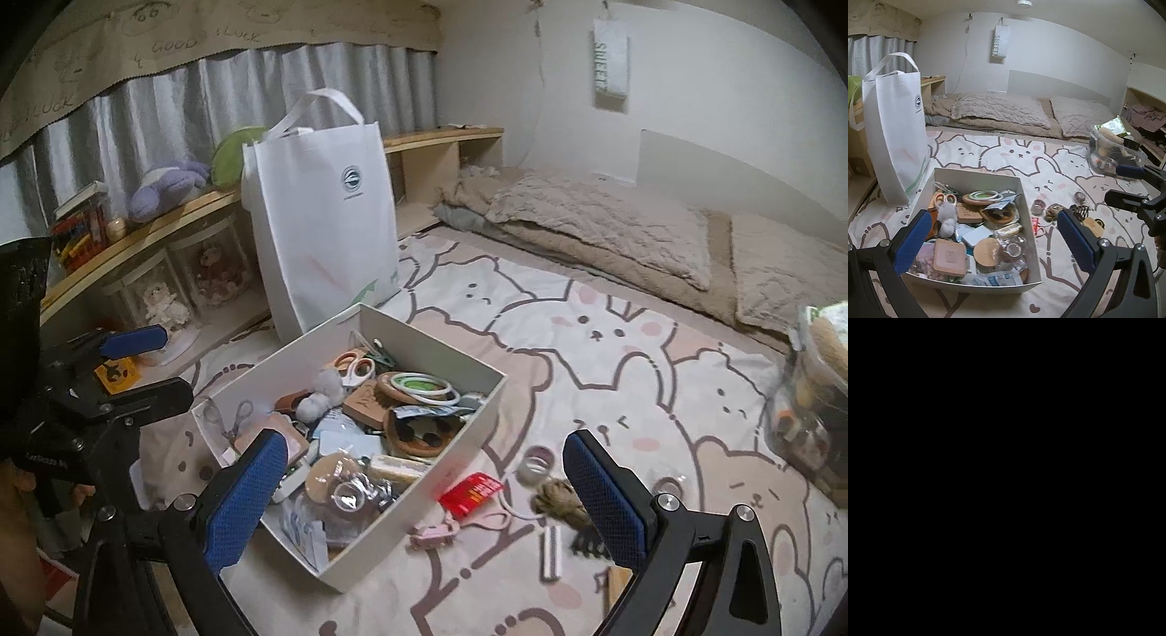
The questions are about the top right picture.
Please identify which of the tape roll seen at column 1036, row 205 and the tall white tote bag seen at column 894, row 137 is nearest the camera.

The tall white tote bag, by the look of it.

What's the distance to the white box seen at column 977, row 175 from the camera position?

Roughly 43.0 centimetres from the viewpoint.

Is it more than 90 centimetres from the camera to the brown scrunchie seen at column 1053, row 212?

No

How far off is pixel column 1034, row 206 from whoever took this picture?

46.4 centimetres, roughly.

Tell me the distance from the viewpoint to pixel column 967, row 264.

Its depth is about 23.3 centimetres.

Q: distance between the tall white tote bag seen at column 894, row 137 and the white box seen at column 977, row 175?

25.6 centimetres

